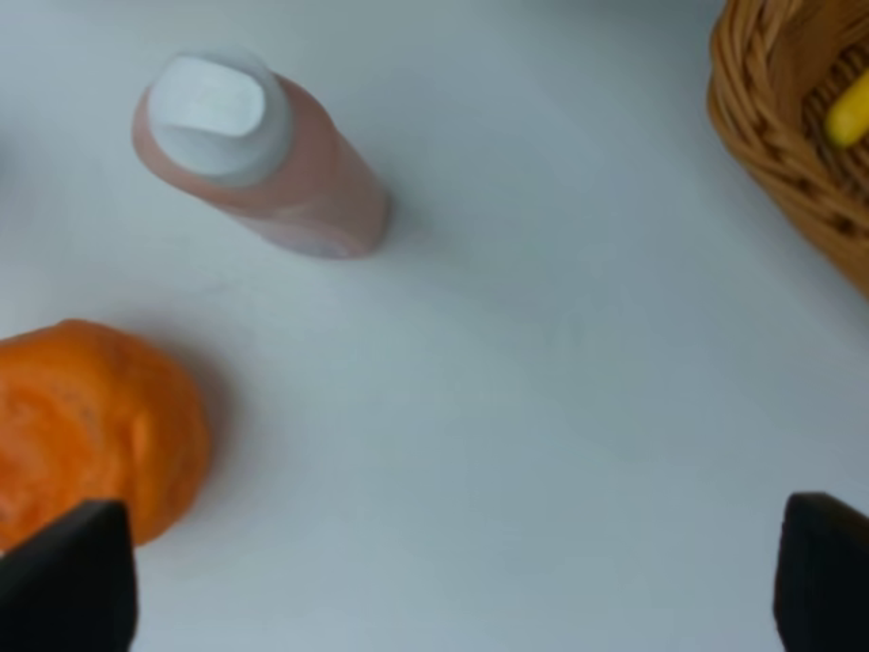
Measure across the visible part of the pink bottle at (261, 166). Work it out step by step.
Actual size: about 3.3 cm
Edge pixels: (234, 215), (304, 91)
Size in the image = sqrt((304 - 234)^2 + (215 - 91)^2) = 142 px
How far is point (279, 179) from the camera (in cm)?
17.5
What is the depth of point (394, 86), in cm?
27.5
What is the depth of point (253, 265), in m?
0.274
